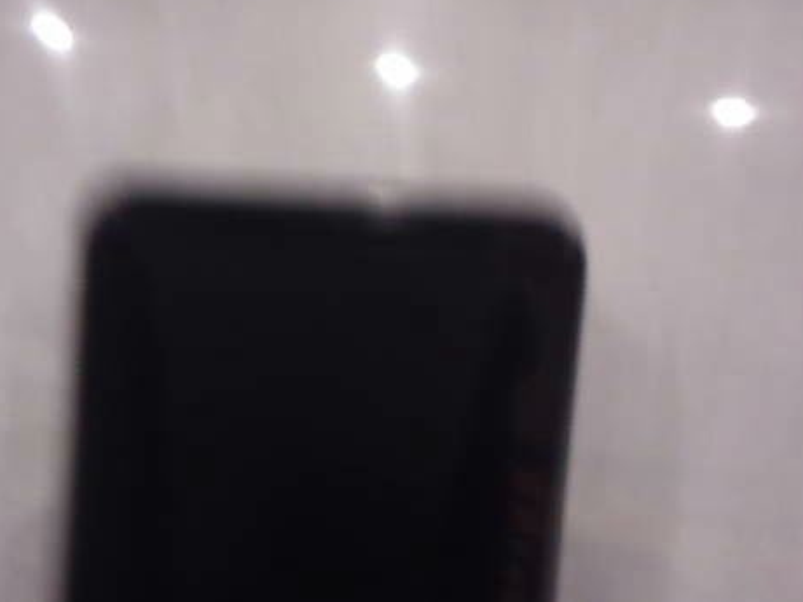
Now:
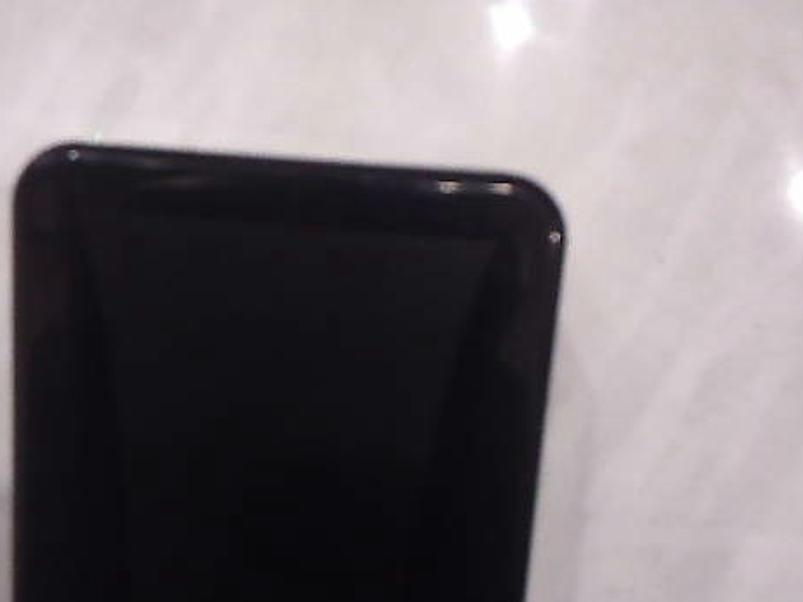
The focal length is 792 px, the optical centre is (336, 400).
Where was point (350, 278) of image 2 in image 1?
moved
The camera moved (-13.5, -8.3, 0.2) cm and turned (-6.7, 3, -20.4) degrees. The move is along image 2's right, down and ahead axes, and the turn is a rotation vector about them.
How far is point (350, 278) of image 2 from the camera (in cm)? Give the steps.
Match in image 1: it moved, so can't triangulate
Estimated depth ≈ 8.4 cm
